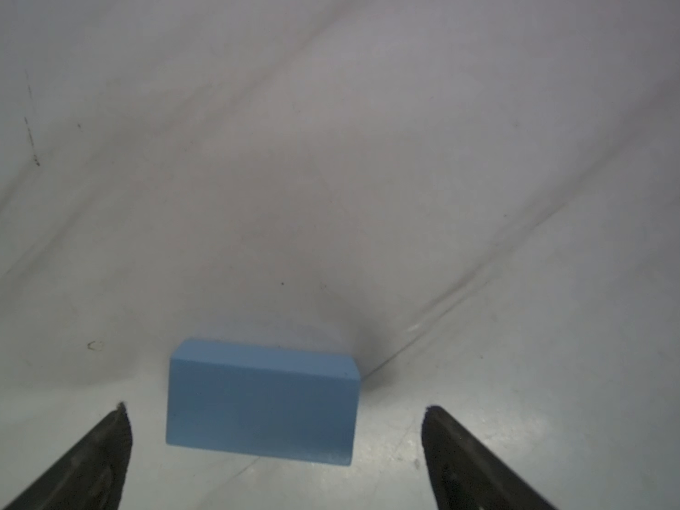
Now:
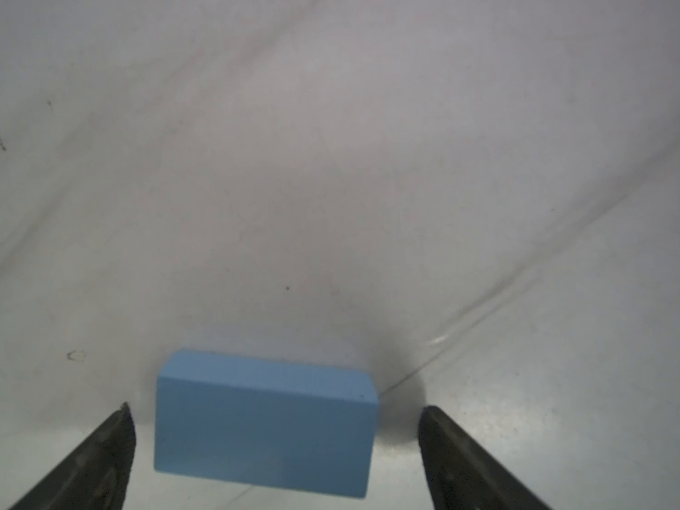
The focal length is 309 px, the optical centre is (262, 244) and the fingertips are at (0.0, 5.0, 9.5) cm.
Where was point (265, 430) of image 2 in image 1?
[262, 405]
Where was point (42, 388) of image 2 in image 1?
[63, 375]
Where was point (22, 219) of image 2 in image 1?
[51, 224]
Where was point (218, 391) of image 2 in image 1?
[222, 371]
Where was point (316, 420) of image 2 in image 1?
[307, 394]
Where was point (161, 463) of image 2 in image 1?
[172, 437]
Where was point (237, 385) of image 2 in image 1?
[239, 366]
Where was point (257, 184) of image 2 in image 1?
[256, 194]
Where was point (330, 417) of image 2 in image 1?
[318, 391]
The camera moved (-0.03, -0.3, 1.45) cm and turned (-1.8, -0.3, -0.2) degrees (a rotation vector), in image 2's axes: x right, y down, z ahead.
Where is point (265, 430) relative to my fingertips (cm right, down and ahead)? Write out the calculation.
In image 1: (262, 405)
Lens distortion: small
Without the rotation = (262, 405) rotated by (1.8, 0.3, 0.2) degrees = (263, 393)
Disparity in y = 393 − 430 = -37 px
Pixels from centre = 393 − 244 = 149 px
Depth = (focal length × move down − pixels from centre × move ahead) / disparity = (309 × (-0.3) − 149 × 1.45) / (-37) = (-92.7 − 216.05) / (-37) = -308.75 / (-37) = 8.3 cm
Right of the camera ≈ 0.1 cm
Down from the camera ≈ 4.7 cm
Offset = (right, down, depth) − fingertips = (0.1, 4.7, 8.3) − (0.0, 5.0, 9.5) = (0.1, -0.3, -1.2) cm
Between the fingers? yes
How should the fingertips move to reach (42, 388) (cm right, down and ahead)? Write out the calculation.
In image 1: (63, 375)
Lens distortion: small
Without the rotation = (63, 375) rotated by (1.8, 0.3, 0.2) degrees = (67, 363)
Disparity in x = 67 − 42 = 25 px
Pixels from centre = 67 − 262 = -195 px
Depth = (focal length × move right − pixels from centre × move ahead) / disparity = (309 × (-0.03) − (-195) × 1.45) / 25 = (-9.27 − (-282.75)) / 25 = 273.48 / 25 = 10.9 cm
Right of the camera ≈ -7.8 cm
Down from the camera ≈ 4.8 cm
Offset = (right, down, depth) − fingertips = (-7.8, 4.8, 10.9) − (0.0, 5.0, 9.5) = (-7.8, -0.2, 1.4) cm
Between the fingers? no
